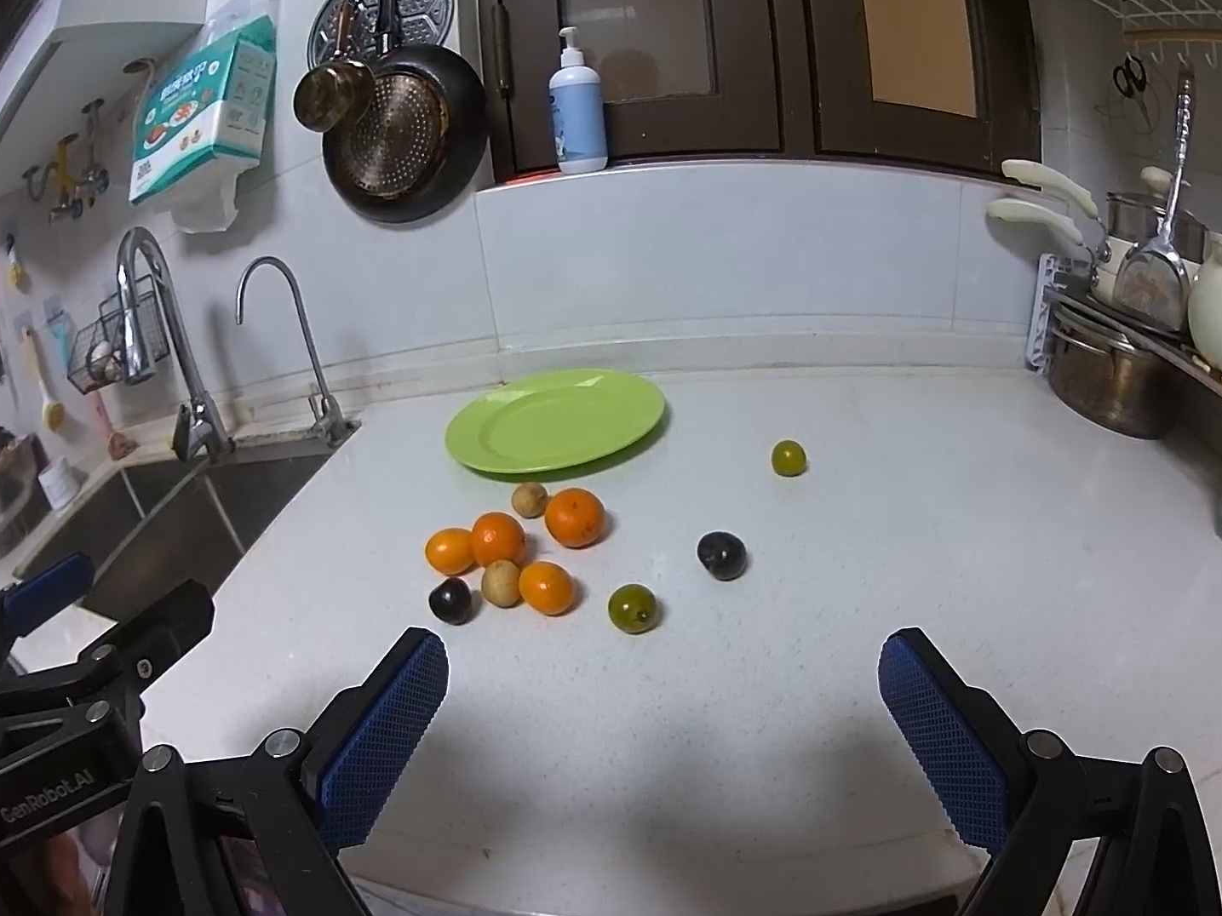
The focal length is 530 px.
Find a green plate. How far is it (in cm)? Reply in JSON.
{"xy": [556, 420], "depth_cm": 52.3}
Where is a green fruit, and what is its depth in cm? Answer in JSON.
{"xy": [633, 607], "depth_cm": 28.1}
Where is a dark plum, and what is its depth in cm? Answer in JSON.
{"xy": [450, 601], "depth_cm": 29.3}
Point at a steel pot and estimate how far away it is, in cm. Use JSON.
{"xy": [1108, 392], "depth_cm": 42.8}
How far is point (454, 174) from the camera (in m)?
0.485
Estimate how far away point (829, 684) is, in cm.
24.9
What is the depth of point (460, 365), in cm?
62.5
